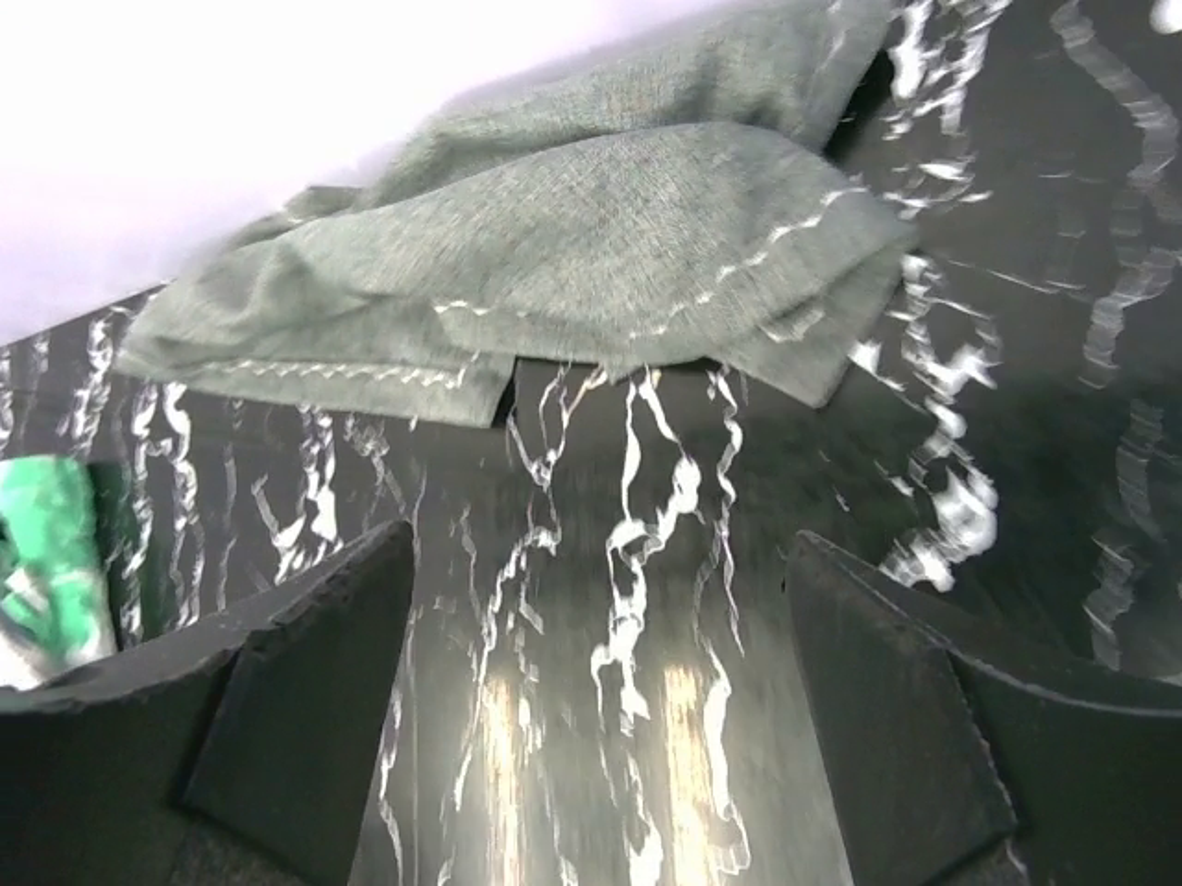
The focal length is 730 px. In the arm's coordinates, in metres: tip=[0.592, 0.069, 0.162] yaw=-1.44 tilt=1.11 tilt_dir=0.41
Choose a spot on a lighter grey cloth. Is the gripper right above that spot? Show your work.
Lighter grey cloth: at (634, 211)
Going straight down, the gripper lands at: (788, 556)
Error right in the picture ≈ -0.034 m
Error up in the picture ≈ 0.125 m
Picture right, in the arm's axes = (cos(yaw), sin(yaw)) = (cos(-1.44), sin(-1.44)) = (0.130, -0.991)
Picture up, in the arm's axes = (-sin(yaw), cos(yaw)) = (0.991, 0.130)
Move = error right · picture right + error up · picture up = -0.034 · (0.130, -0.991) + 0.125 · (0.991, 0.130) = (0.119, 0.050) m
Target = tip + move = (0.592, 0.069) + (0.119, 0.050) = (0.711, 0.119) m
Length of the move = √(0.119² + 0.050²) = 0.129 m
Lined up (within 0.02 m)? 0.129 ≥ 0.02, so no
